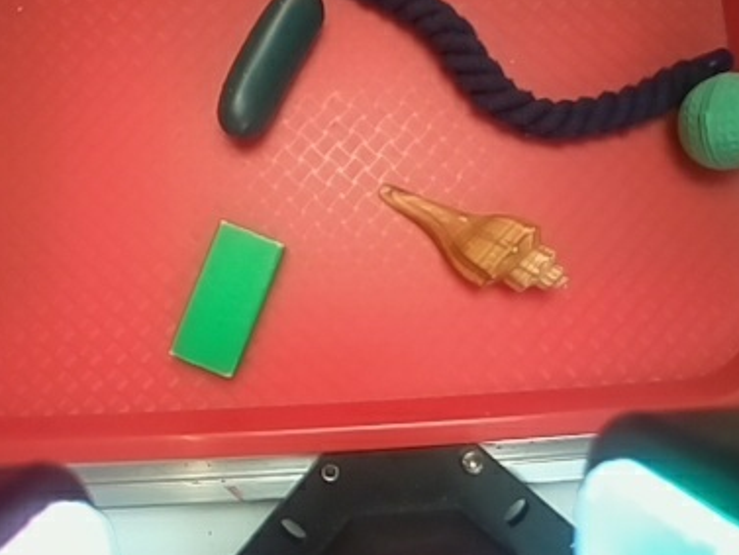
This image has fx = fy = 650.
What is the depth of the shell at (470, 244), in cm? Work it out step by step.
Physical size: about 2.6 cm
Endpoints: (463, 277), (478, 216)
Size in the image = sqrt((478 - 463)^2 + (277 - 216)^2) = 63 px
Distance = focal length * physical size / size in the image = 650 * 2.6 / 63 = 26.8 cm
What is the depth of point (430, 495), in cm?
26.6
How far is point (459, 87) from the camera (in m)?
0.287
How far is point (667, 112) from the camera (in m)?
0.287
